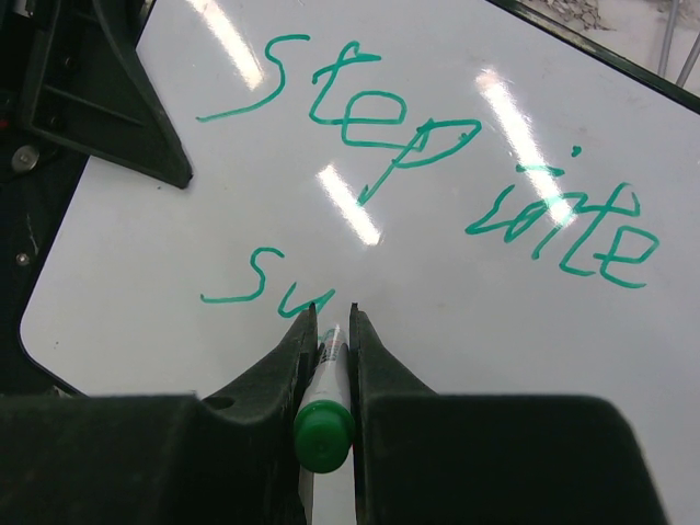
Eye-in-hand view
Pixel (347,266) has a depth from the camera of 22.1 cm.
Pixel (328,100) has a depth from the camera of 21.4 cm.
Pixel (87,171) has a depth from the camera of 23.4 cm.
Pixel (506,180) has a depth from the camera of 20.6 cm.
